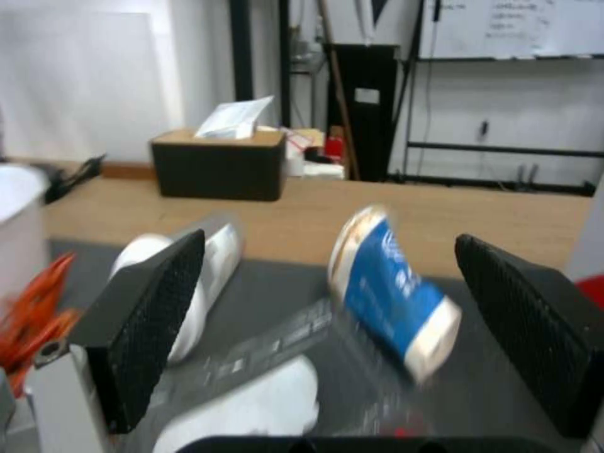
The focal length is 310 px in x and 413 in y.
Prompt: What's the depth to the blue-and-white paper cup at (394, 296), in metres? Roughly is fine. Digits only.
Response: 0.26

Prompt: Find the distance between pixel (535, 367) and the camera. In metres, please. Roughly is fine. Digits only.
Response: 0.08

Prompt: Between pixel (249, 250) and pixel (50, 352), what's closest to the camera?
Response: pixel (50, 352)

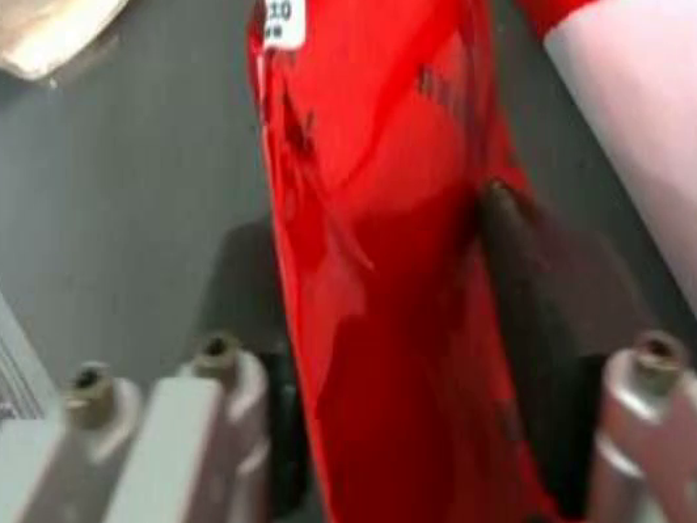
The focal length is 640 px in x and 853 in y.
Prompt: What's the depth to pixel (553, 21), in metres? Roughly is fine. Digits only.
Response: 0.16

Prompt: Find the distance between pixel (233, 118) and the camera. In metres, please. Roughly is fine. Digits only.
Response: 0.16

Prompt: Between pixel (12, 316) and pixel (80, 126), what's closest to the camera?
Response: pixel (12, 316)

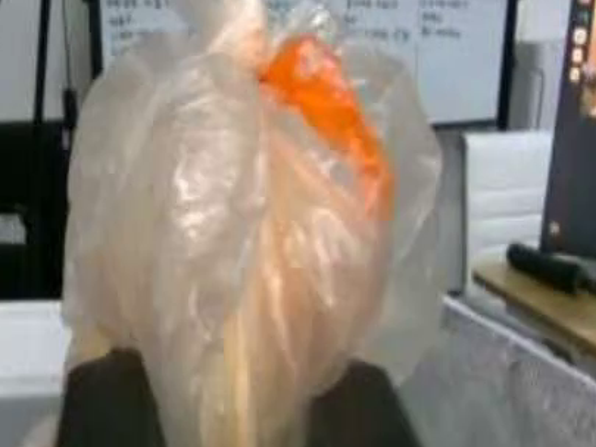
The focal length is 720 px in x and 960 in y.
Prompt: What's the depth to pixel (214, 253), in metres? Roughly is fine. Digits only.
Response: 0.11

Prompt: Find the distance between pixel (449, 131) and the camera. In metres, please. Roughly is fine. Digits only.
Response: 2.75

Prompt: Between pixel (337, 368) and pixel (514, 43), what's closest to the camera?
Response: pixel (337, 368)

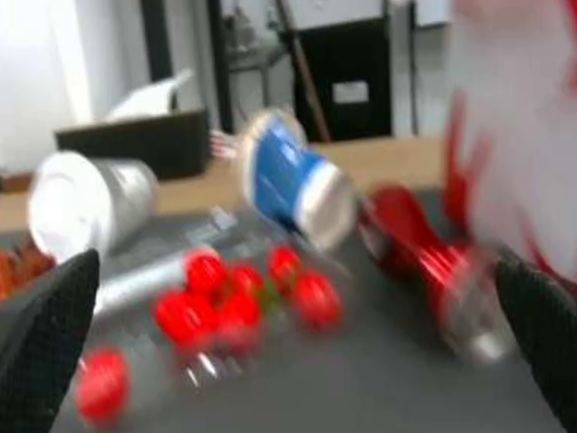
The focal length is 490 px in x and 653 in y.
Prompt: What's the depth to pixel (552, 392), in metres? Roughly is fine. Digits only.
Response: 0.10

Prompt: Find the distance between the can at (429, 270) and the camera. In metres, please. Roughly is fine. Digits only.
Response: 0.28

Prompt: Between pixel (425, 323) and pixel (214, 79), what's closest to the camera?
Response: pixel (425, 323)

